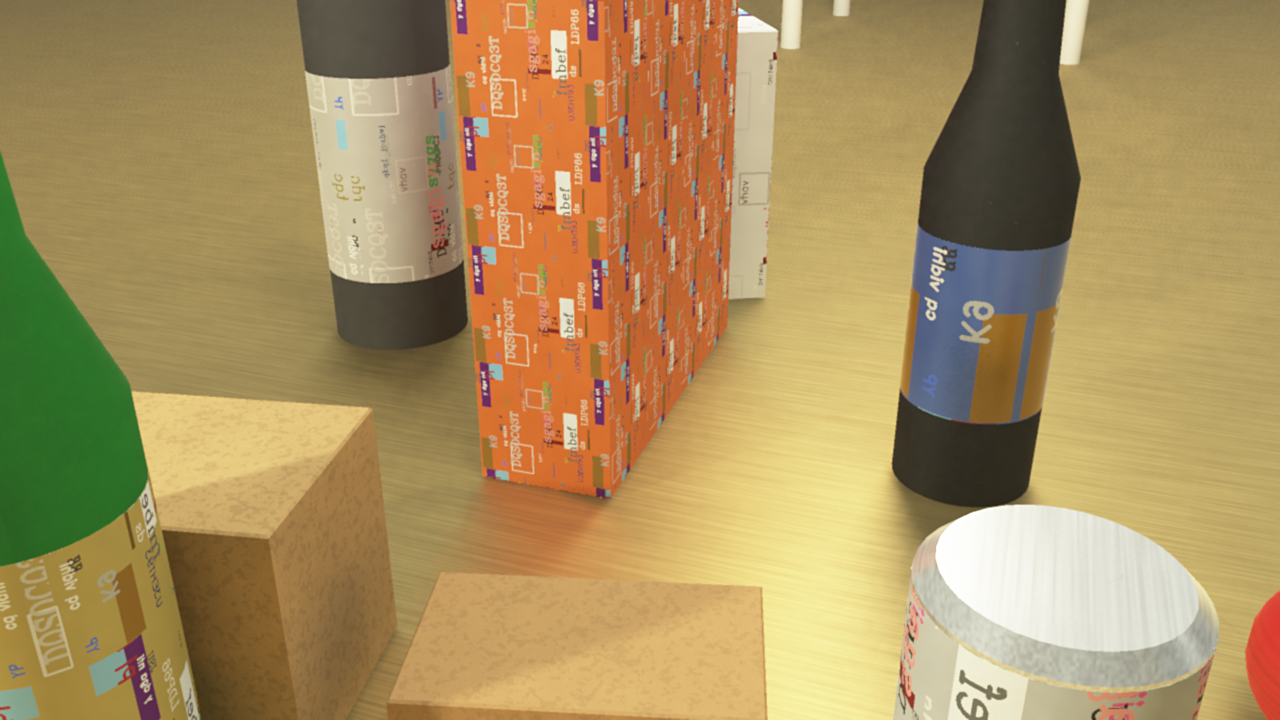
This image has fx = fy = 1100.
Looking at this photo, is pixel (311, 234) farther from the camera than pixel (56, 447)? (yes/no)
yes

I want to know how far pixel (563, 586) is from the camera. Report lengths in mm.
353 mm

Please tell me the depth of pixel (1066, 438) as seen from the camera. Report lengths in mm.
525 mm

